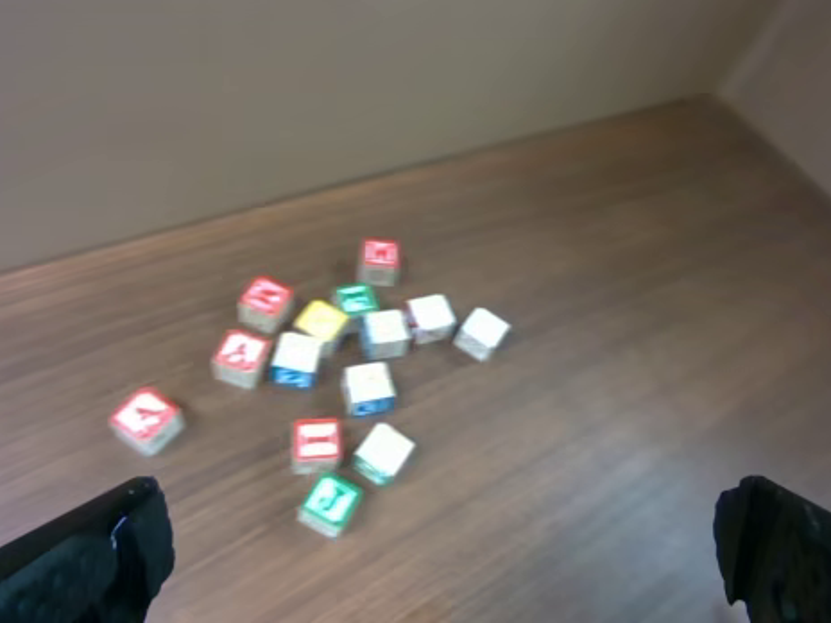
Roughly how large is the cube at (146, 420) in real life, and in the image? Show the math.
Physical size: about 3.9 cm
Edge pixels: (127, 401), (167, 441)
Apparent size = sqrt((167 - 127)^2 + (441 - 401)^2) = 57 px
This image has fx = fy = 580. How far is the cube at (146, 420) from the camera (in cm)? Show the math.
Depth = focal length * physical size / apparent size = 580 * 3.9 / 57 = 39.7 cm
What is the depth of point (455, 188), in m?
0.635
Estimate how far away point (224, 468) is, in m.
0.414
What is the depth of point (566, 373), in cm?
53.1
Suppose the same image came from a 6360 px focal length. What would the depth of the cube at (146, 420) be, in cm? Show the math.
Depth = focal length * physical size / apparent size = 6360 * 3.9 / 57 = 435.2 cm
